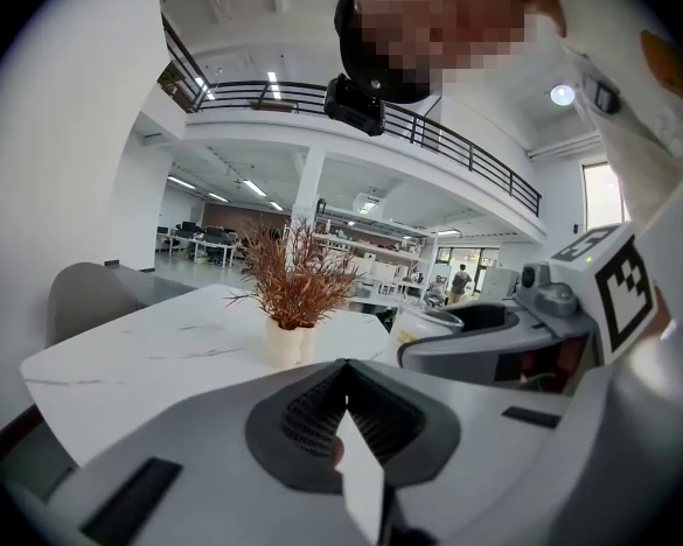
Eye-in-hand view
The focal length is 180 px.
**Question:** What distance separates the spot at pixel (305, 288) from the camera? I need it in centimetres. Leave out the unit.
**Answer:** 25.5

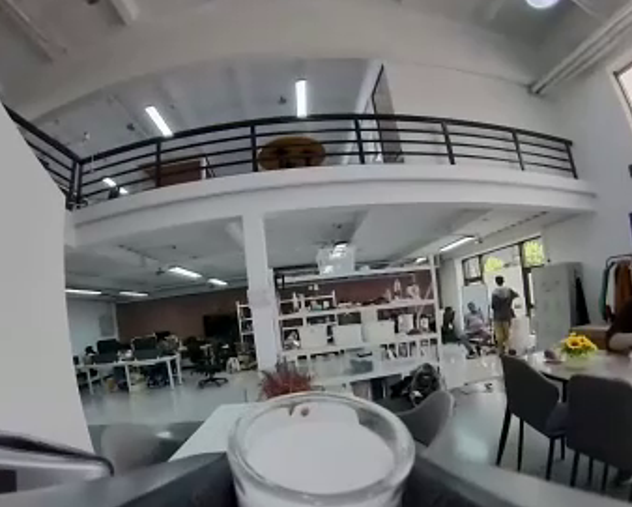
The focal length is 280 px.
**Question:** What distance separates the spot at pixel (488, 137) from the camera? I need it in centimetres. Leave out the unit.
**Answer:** 391.5

